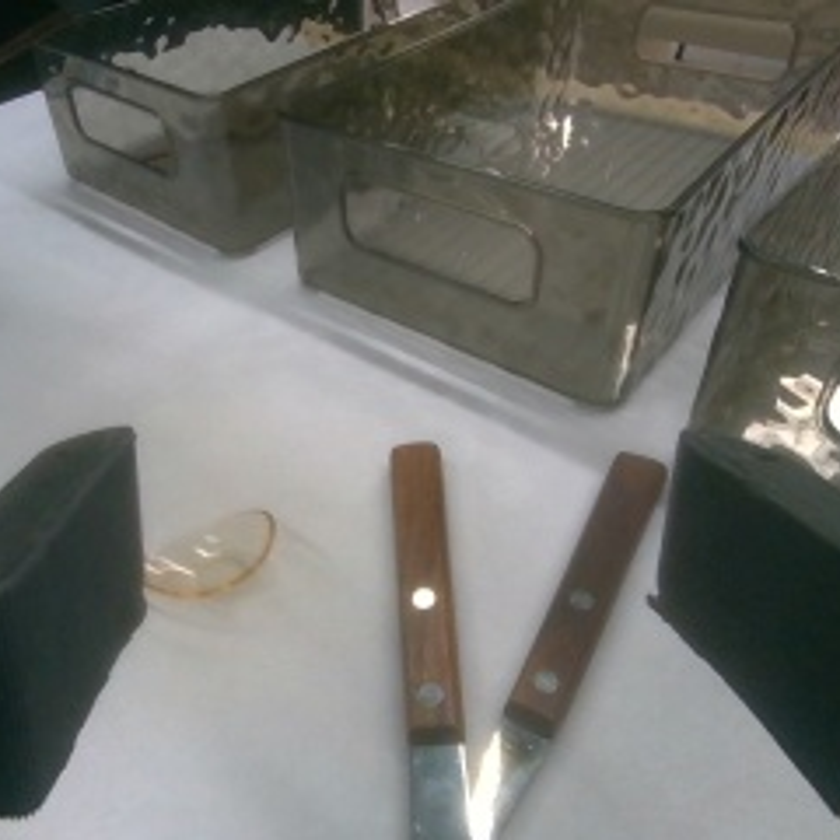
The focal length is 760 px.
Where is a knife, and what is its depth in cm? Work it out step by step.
Position in the image: (572, 628)
Edges: (535, 637), (589, 661)
Size in pixels = sqrt((589 - 535)^2 + (661 - 637)^2) = 59 px
Actual size ≈ 1.4 cm
Distance from the camera = focal length * actual size / size in pixels = 760 * 1.4 / 59 = 18.0 cm
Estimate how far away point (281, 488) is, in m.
0.250
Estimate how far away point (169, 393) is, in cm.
28.9
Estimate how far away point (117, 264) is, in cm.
36.3
